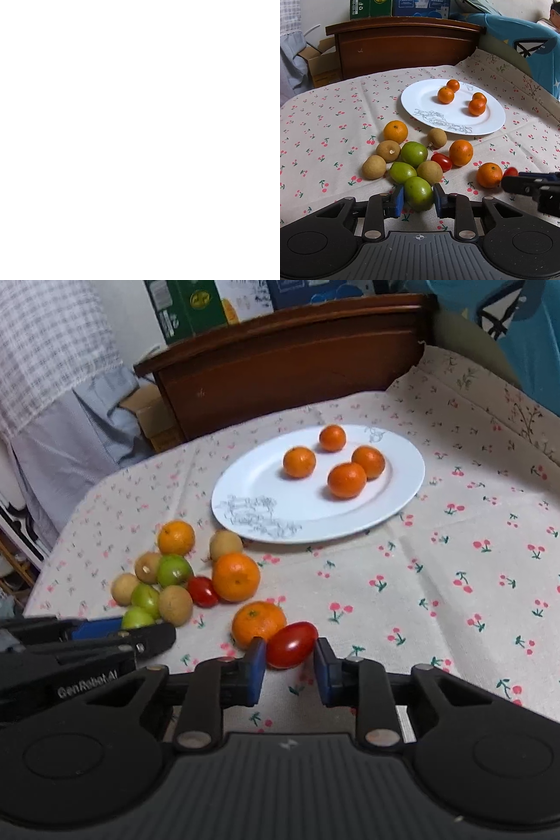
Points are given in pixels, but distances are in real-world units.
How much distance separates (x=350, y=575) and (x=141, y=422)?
2.140ft

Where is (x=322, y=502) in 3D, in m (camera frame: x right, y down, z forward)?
(0.036, -0.050, 0.274)

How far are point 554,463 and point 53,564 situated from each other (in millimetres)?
567

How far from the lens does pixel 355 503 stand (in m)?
0.260

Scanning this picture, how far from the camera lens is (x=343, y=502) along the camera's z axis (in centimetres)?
26.5

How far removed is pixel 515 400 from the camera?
21.3 centimetres

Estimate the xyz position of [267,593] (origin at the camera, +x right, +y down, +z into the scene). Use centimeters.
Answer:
(-0.8, 2.3, 22.0)

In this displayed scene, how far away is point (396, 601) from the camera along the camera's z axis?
18.5 centimetres

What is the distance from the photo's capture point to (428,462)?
287 mm

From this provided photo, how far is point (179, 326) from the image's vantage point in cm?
38.7

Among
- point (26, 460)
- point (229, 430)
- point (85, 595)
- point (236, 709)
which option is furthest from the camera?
point (26, 460)

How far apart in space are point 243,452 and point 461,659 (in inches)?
13.72

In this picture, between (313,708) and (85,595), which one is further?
(85,595)

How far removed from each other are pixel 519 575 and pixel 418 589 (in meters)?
0.074

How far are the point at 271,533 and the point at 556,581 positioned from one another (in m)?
0.212

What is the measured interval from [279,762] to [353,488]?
23.3 centimetres

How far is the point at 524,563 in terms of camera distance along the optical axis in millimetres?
173

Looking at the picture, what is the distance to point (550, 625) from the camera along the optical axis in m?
0.136

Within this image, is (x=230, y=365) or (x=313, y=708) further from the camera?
(x=230, y=365)

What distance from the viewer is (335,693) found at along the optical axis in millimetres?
96

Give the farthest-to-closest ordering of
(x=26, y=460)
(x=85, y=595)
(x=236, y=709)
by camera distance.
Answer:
1. (x=26, y=460)
2. (x=85, y=595)
3. (x=236, y=709)

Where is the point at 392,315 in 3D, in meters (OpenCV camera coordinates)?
(0.163, -0.366, 0.352)
